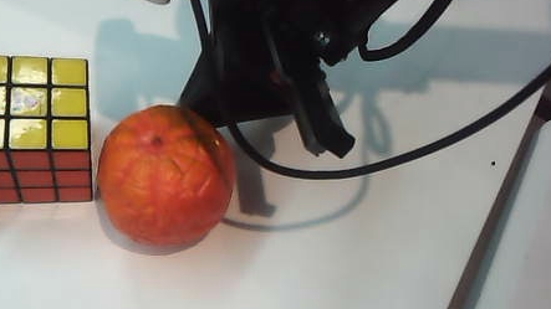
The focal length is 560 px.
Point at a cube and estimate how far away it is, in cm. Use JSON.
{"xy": [27, 122], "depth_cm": 27.3}
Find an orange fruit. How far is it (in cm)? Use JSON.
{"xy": [166, 163], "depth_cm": 26.4}
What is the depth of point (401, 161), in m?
0.379
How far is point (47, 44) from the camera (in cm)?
36.6
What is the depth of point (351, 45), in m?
0.258
